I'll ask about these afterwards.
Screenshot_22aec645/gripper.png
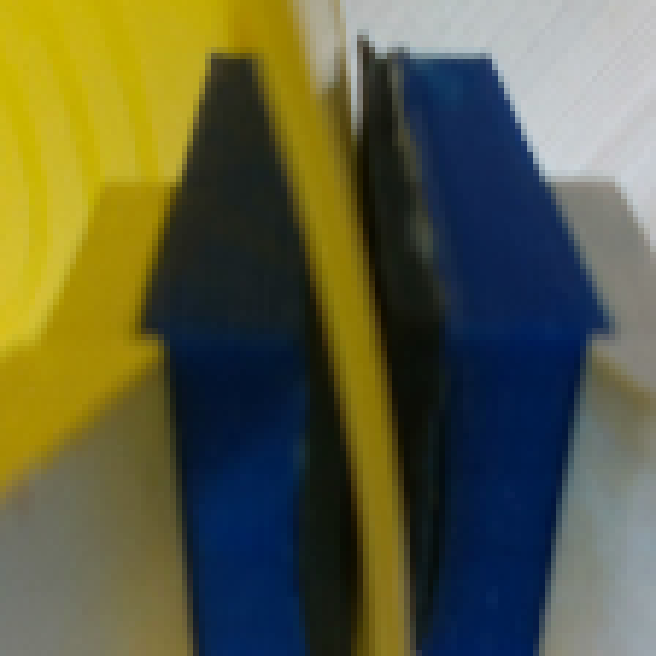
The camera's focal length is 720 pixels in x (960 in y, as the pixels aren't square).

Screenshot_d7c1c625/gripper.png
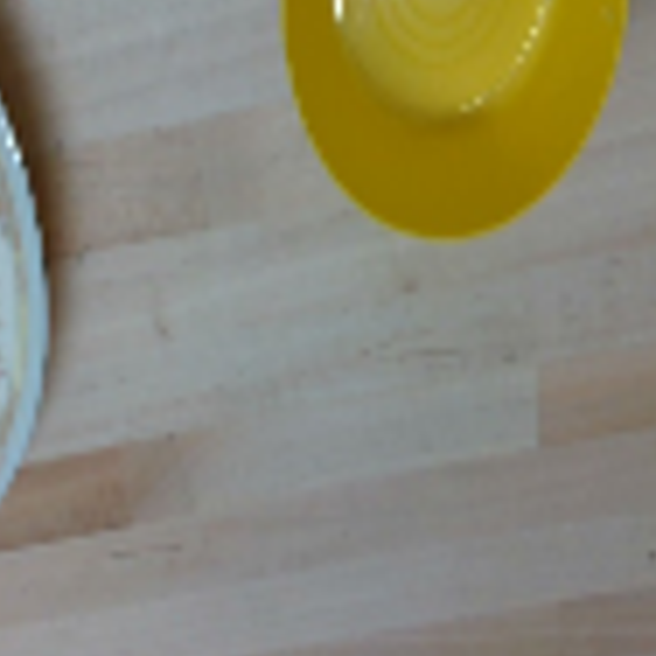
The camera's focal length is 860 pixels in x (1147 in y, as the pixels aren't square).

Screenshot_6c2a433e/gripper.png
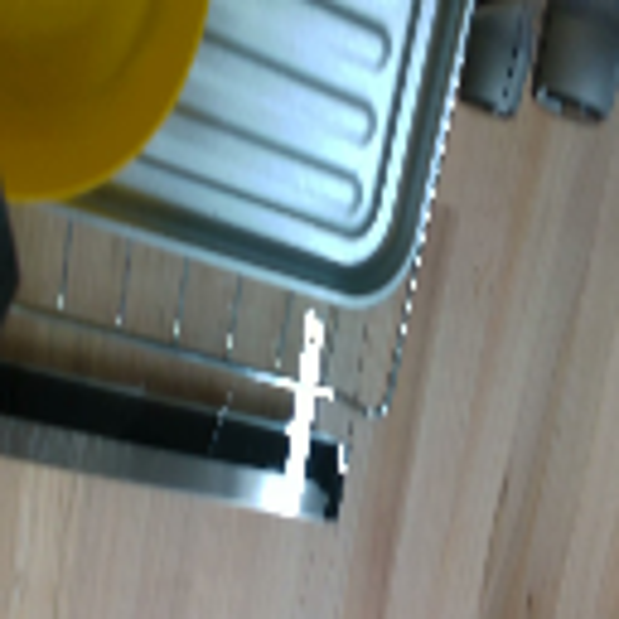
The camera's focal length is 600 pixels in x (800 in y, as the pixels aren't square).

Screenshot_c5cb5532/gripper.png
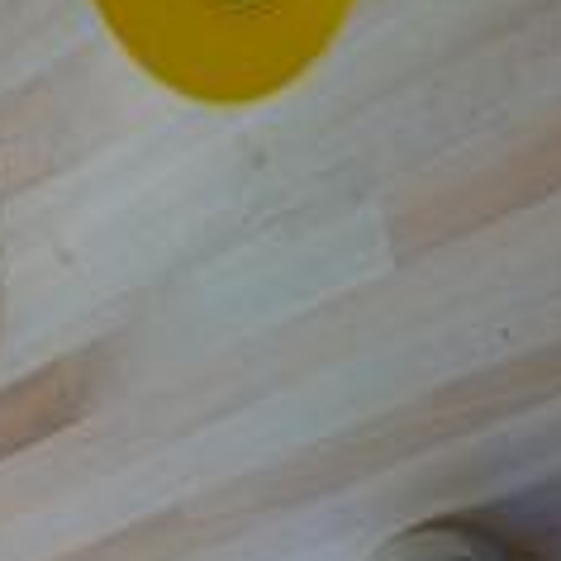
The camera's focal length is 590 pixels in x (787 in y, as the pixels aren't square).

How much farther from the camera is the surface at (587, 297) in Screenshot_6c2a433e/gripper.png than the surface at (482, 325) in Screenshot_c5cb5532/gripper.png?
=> 2.6 inches
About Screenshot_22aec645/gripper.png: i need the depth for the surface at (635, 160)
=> 11.6 inches
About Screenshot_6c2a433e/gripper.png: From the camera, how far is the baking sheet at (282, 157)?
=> 9.4 inches
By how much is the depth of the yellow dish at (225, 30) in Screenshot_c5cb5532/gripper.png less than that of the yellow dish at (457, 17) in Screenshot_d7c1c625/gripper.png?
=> 3.1 inches
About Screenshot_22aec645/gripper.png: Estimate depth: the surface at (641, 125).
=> 11.4 inches
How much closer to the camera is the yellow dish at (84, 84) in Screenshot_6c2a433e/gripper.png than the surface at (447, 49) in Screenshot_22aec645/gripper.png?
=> 2.7 inches
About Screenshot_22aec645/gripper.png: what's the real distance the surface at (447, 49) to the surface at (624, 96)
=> 2.8 inches
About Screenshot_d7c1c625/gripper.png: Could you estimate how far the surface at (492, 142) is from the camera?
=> 12.8 inches
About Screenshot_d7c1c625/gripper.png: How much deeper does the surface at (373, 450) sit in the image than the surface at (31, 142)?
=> 2.1 inches
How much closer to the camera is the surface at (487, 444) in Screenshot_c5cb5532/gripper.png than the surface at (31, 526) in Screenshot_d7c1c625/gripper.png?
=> 2.3 inches
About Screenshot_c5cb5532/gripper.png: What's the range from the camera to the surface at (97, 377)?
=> 13.4 inches
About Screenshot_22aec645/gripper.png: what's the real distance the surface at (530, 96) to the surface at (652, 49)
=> 1.8 inches
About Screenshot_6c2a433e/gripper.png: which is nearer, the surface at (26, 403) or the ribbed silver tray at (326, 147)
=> the ribbed silver tray at (326, 147)
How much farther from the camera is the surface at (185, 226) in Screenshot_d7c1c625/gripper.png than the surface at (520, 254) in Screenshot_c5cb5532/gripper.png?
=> 1.9 inches
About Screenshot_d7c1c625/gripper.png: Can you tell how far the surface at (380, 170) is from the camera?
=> 12.6 inches
